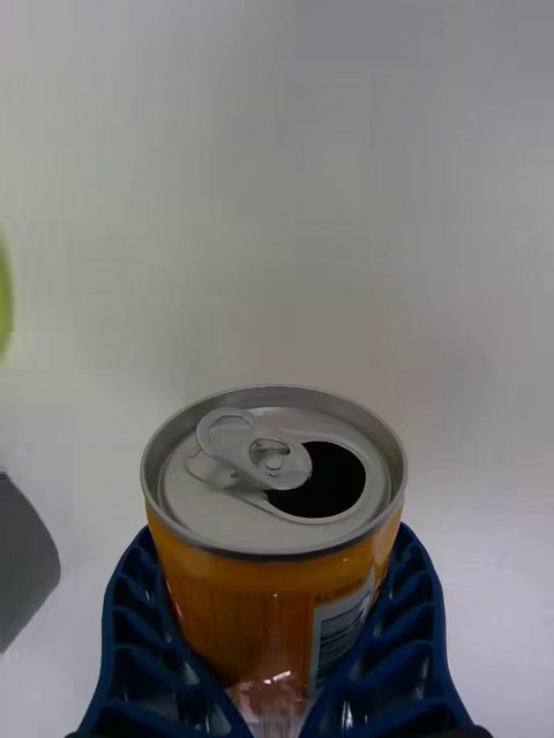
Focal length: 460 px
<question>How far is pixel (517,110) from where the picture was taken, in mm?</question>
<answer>114 millimetres, roughly.</answer>
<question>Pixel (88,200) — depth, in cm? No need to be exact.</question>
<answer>That's 18 centimetres.</answer>
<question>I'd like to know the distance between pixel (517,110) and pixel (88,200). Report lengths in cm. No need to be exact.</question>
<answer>roughly 15 centimetres</answer>
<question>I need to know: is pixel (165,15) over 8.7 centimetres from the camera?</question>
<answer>yes</answer>
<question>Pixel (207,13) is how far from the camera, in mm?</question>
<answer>Around 135 millimetres.</answer>
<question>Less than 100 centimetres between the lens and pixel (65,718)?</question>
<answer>yes</answer>
